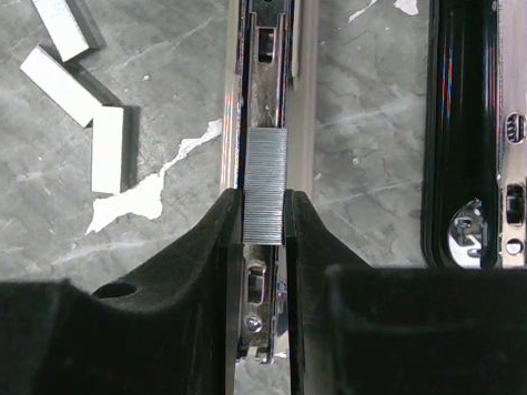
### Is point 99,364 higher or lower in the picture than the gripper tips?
lower

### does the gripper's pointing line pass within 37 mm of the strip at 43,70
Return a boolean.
false

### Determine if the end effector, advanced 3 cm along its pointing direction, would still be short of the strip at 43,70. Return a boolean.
true

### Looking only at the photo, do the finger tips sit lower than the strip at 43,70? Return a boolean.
true

